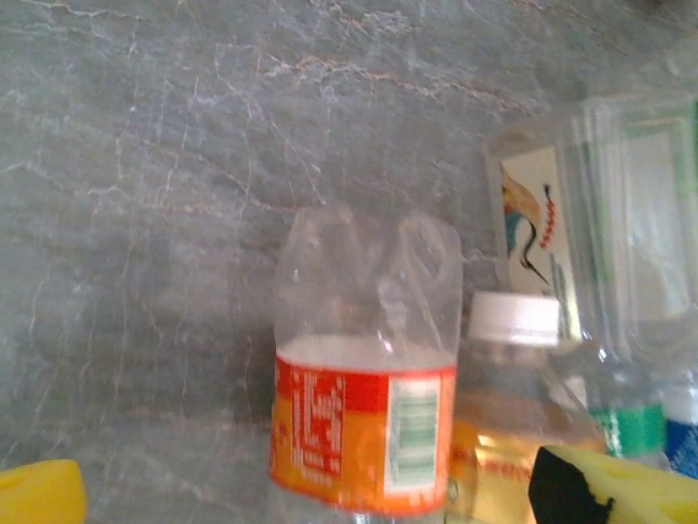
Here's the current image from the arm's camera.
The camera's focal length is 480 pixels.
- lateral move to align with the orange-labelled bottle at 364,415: Right 16mm.
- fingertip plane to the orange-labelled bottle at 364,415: 36mm.
